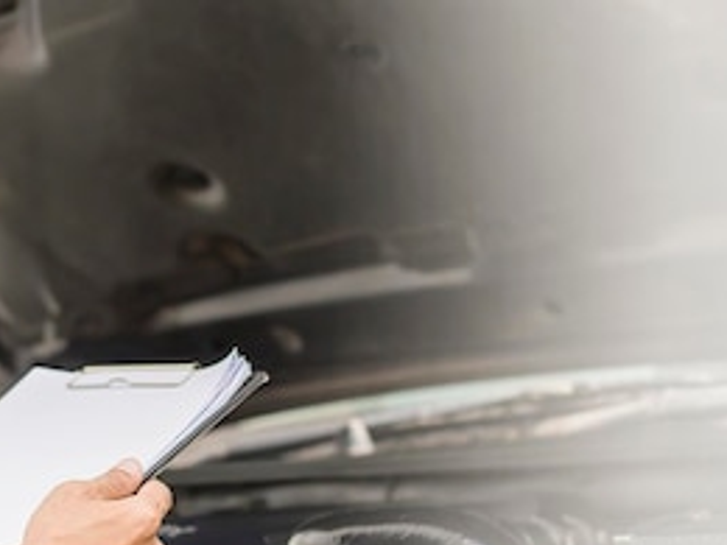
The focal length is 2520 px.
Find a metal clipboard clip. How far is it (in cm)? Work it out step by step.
Position in the image: (132, 375)
Edges: (71, 378), (197, 370)
Apparent size = sqrt((197 - 71)**2 + (378 - 370)**2) = 126 px
Actual size ~ 8.9 cm
Depth = focal length * actual size / apparent size = 2520 * 8.9 / 126 = 178.0 cm
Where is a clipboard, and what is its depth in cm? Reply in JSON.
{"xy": [40, 451], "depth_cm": 170.7}
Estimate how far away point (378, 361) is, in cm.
245.8
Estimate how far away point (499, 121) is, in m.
2.14
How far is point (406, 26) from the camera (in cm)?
206.0
